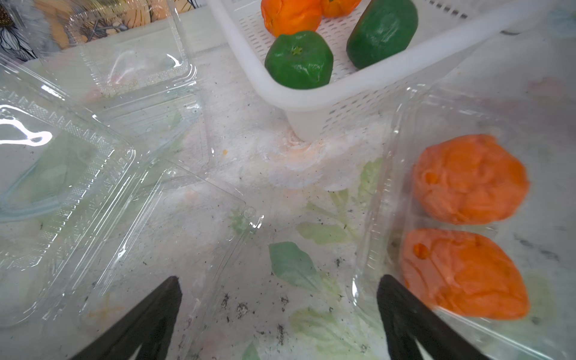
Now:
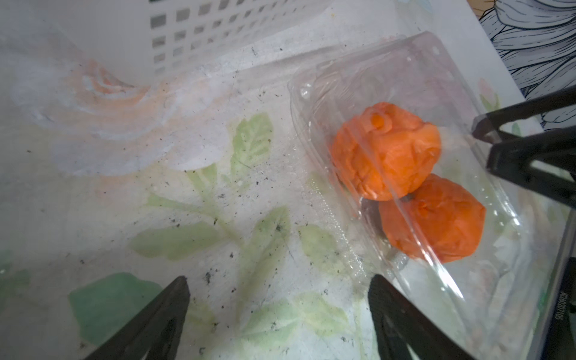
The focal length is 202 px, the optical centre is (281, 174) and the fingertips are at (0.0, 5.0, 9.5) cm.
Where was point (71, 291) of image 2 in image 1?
[270, 243]
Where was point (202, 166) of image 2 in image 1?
[338, 189]
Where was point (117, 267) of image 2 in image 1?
[289, 238]
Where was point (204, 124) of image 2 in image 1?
[342, 163]
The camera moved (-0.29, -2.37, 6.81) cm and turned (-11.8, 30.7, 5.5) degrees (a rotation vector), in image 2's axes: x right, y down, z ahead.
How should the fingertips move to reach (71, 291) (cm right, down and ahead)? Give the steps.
Same point in image 1: (270, 243)
Lens distortion: small
With the camera's turn undone = (270, 243) rotated by (11.8, -30.7, -5.5) degrees = (156, 213)
Disparity in x = 156 - 71 = 85 px
Pixels from centre = 156 - 281 = -125 px
Depth = (focal length × move right - pixels from centre × move ahead) / disparity = (202 × (-0.29) - (-125) × 6.81) / 85 = (-58.58 - (-851.25)) / 85 = 792.67 / 85 = 9.3 cm
Right of the camera ≈ -9.7 cm
Down from the camera ≈ 5.1 cm
Offset = (right, down, depth) - fingertips = (-9.7, 5.1, 9.3) - (0.0, 5.0, 9.5) = (-9.7, 0.1, -0.2) cm
Would the fingertips close on that exact spot? no
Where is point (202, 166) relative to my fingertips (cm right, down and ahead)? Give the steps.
Same point in image 1: (338, 189)
Lens distortion: small
With the camera's turn undone = (338, 189) rotated by (11.8, -30.7, -5.5) degrees = (226, 146)
Disparity in x = 226 - 202 = 24 px
Pixels from centre = 226 - 281 = -55 px
Depth = (focal length × move right - pixels from centre × move ahead) / disparity = (202 × (-0.29) - (-55) × 6.81) / 24 = (-58.58 - (-374.55)) / 24 = 315.97 / 24 = 13.2 cm
Right of the camera = (x - centre x) × depth / focal length = (202 - 281) × 13.2 / 202 = -5.2 cm
Down from the camera = (y - centre y) × depth / focal length = (166 - 174) × 13.2 / 202 = -0.5 cm
Offset = (right, down, depth) - fingertips = (-5.2, -0.5, 13.2) - (0.0, 5.0, 9.5) = (-5.2, -5.5, 3.7) cm
Would the fingertips close on that exact spot? no
